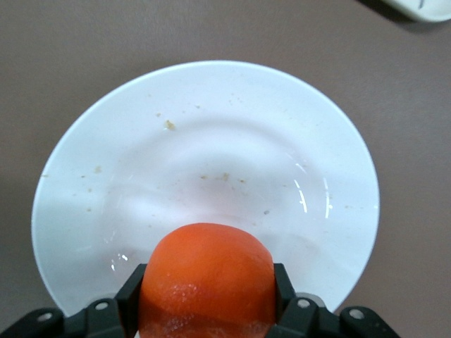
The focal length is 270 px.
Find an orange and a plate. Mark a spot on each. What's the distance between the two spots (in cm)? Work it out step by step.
Orange: at (206, 278), depth ≈ 11.6 cm
Plate: at (106, 162), depth ≈ 16.5 cm
Gap across the image ≈ 8.3 cm
Depth gap = 16.5 − 11.6 = 4.9 cm
Total distance = √(gap across the image² + depth gap²) = √(8.3² + 4.9²) = 9.6 cm
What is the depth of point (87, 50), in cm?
16.6
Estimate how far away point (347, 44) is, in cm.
18.0
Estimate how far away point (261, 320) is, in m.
0.12
